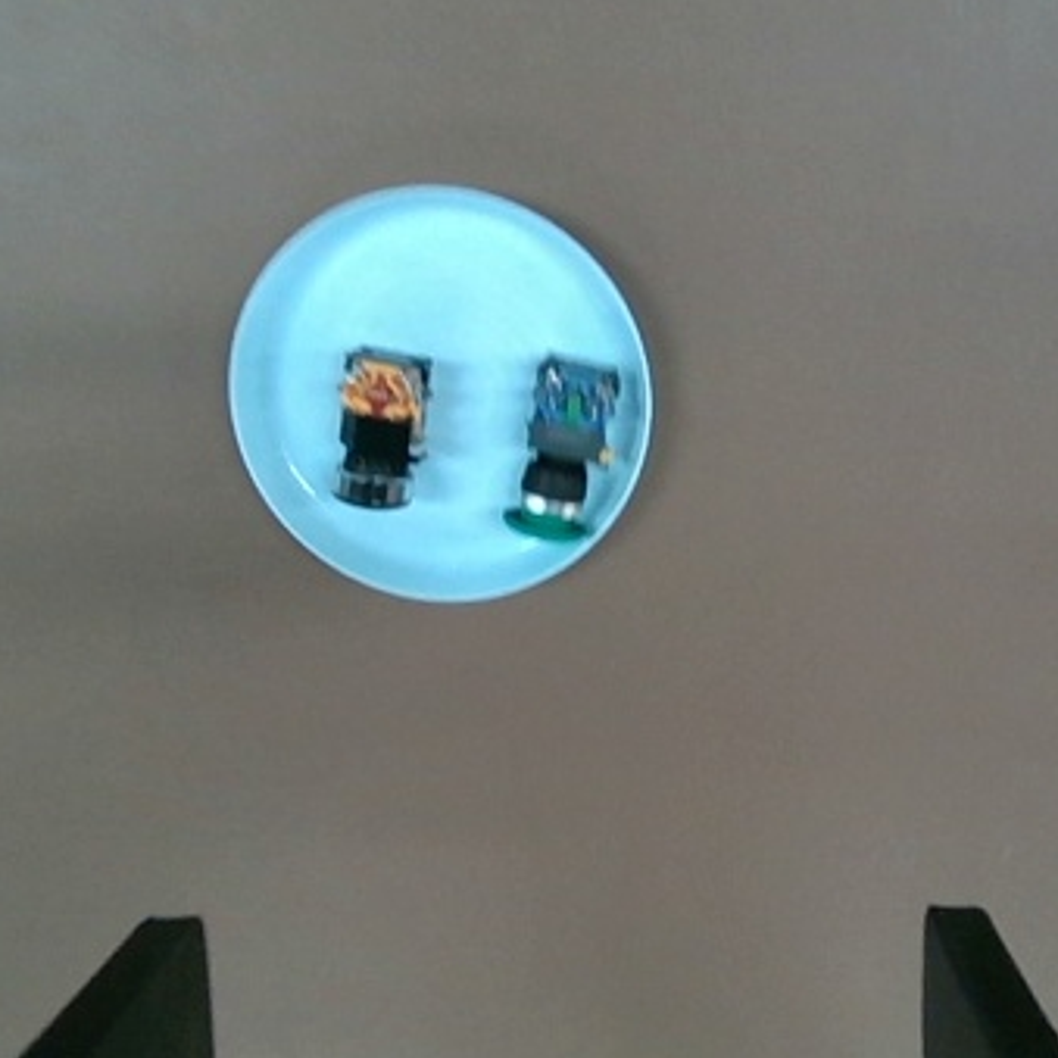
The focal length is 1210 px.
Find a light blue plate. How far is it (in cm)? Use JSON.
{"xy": [447, 276], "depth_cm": 52.7}
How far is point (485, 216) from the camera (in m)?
0.516
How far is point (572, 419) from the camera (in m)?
0.516
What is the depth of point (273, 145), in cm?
51.2
